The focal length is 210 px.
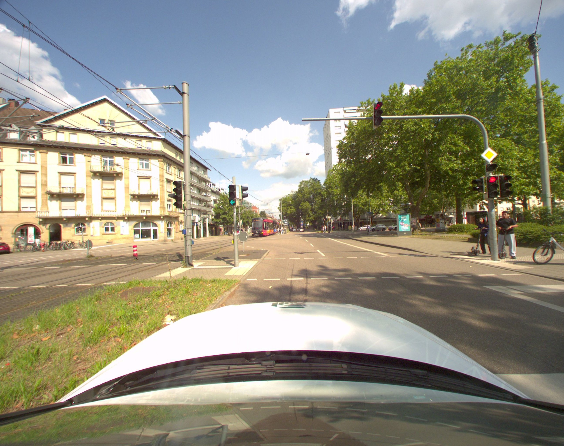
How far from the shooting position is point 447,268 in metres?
6.98

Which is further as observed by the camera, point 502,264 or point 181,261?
point 181,261

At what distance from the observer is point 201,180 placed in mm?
55729

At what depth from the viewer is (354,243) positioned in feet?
62.7

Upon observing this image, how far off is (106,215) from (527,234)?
157ft

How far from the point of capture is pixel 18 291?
19.3 ft

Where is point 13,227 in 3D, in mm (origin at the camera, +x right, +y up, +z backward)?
(-38983, -868, -30161)

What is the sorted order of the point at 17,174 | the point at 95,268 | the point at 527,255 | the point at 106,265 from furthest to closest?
the point at 17,174
the point at 106,265
the point at 95,268
the point at 527,255

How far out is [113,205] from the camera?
35.0 metres

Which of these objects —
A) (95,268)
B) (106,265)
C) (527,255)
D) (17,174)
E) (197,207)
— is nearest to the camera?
(527,255)

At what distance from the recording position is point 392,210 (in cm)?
6363

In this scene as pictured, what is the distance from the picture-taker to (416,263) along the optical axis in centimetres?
804

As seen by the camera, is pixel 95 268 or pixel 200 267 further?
pixel 95 268

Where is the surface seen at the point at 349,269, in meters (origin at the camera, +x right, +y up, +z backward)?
(2.21, -1.64, -7.33)

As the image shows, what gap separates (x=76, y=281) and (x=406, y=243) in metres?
17.4

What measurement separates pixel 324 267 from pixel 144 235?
43.8m

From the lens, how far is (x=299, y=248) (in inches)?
592

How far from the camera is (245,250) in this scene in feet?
49.5

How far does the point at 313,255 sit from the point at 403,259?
4039 mm

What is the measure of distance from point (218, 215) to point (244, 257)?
199 feet

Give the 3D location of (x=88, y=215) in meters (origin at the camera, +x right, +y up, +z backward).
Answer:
(-31.31, 0.97, -33.40)

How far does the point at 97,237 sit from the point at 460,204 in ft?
180

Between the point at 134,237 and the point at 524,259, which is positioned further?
the point at 134,237
